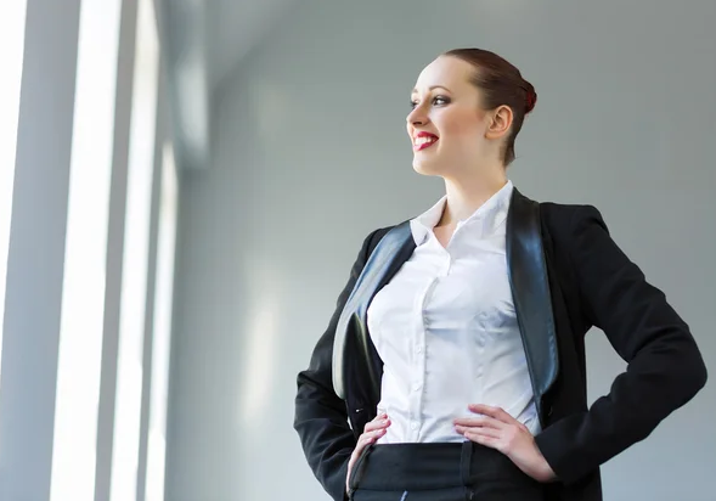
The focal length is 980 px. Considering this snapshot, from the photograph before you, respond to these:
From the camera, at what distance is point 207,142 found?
5.00 metres

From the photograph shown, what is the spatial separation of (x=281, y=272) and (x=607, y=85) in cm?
197

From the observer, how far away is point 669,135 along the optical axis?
511 centimetres

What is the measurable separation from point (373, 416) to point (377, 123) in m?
3.78

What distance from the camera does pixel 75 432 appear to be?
225 cm

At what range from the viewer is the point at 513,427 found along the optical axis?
4.06 feet

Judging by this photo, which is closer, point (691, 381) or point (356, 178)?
point (691, 381)

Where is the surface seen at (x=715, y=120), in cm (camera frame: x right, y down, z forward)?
(186, -68, 512)

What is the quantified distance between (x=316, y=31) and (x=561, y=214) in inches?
161

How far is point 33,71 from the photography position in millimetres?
1680

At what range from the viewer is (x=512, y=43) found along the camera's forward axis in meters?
5.22

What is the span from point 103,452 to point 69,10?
1103 mm

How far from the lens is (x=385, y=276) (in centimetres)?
145

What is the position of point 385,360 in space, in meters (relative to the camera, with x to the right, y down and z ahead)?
(0.04, 0.15, 1.38)

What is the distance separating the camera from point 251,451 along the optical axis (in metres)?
4.86

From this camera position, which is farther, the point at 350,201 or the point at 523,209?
the point at 350,201

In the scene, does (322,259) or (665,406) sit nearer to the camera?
(665,406)

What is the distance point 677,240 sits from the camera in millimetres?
4979

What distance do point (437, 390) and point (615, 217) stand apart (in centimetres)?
394

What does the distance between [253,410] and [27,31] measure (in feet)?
11.3

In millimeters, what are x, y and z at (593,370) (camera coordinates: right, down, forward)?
(1159, 588, 4820)
